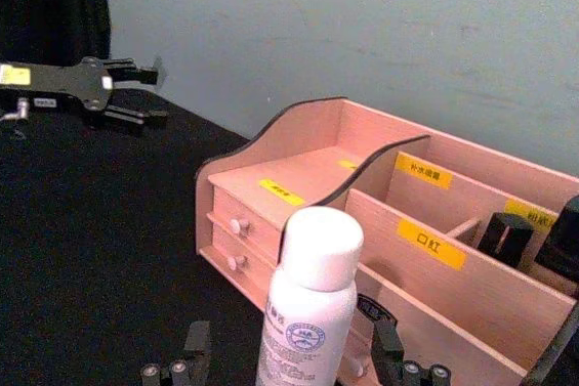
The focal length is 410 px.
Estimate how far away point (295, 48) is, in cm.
57.0
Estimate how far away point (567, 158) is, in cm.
37.5
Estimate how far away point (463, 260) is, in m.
0.256
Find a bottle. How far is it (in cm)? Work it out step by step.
Location: (313, 295)
Edges: (265, 308), (349, 323)
Apparent size = sqrt((349 - 265)^2 + (323 - 308)^2) = 85 px
Actual size: about 4.0 cm
Depth = focal length * actual size / apparent size = 410 * 4.0 / 85 = 19.3 cm
